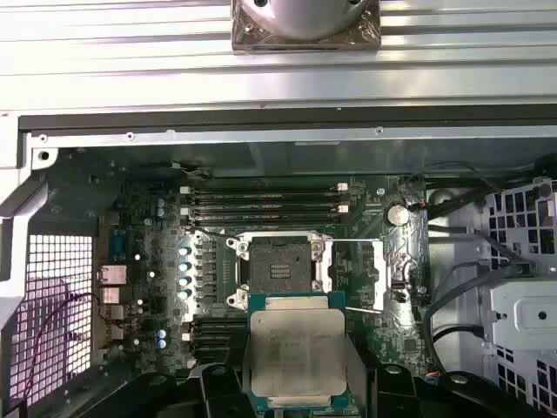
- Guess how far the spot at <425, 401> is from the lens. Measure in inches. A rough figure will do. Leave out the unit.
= 4
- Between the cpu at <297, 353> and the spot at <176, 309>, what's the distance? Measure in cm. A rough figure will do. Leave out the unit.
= 21
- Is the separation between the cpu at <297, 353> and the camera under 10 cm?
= No.
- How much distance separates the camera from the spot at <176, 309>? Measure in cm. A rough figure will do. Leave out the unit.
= 33
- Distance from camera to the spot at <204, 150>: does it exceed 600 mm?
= No.
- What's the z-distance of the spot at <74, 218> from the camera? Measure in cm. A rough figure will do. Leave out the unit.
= 26
